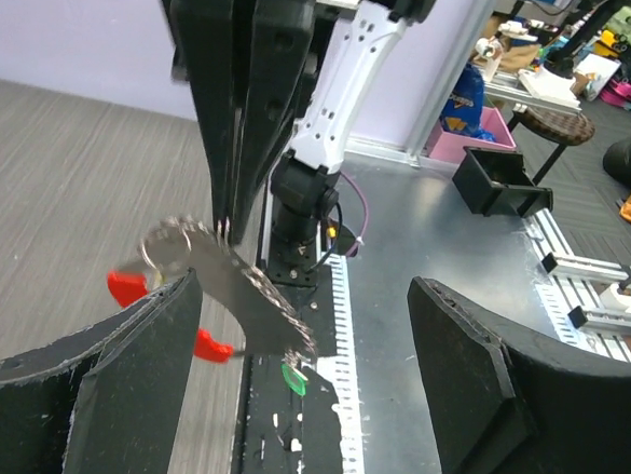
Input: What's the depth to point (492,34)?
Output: The depth is 46.6in.
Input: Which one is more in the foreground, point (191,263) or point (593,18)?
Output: That would be point (191,263).
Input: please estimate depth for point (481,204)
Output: Looks like 31.0in.
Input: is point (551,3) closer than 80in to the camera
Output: yes
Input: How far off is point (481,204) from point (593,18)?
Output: Roughly 30.7in.
